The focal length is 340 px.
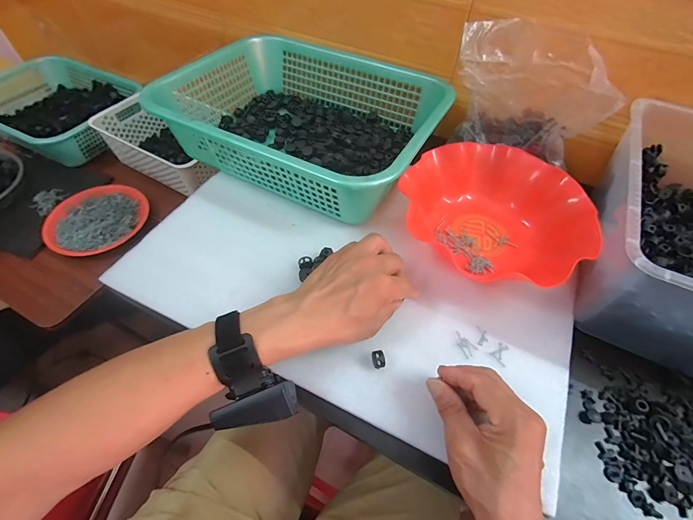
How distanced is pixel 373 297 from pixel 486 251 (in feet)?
0.705

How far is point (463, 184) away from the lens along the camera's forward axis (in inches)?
19.06

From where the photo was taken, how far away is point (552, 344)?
1.224ft

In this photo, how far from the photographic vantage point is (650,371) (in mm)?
368

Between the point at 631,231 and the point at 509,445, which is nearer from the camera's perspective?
the point at 509,445

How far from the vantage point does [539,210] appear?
1.478ft

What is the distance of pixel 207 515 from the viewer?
383 mm

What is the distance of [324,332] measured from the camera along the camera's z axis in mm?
300

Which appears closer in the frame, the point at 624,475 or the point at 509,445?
the point at 509,445

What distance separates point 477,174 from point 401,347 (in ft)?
0.897

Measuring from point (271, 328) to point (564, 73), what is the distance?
503 millimetres

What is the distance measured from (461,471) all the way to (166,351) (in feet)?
0.821

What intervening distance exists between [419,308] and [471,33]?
0.385 meters

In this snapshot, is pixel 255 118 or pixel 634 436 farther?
pixel 255 118

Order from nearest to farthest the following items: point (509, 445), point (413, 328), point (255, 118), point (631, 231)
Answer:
1. point (509, 445)
2. point (631, 231)
3. point (413, 328)
4. point (255, 118)

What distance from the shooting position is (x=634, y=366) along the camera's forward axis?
371 millimetres

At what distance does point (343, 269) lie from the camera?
32.0cm

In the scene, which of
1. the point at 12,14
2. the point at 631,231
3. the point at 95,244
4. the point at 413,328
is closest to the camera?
the point at 631,231

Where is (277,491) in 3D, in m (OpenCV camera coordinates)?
(-0.089, 0.299, 0.440)

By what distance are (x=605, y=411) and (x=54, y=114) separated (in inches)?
51.22

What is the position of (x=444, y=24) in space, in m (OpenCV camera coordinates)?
(0.142, -0.344, 0.497)

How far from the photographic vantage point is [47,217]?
0.702 metres

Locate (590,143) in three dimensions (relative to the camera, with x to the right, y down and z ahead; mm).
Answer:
(377, -180, 526)
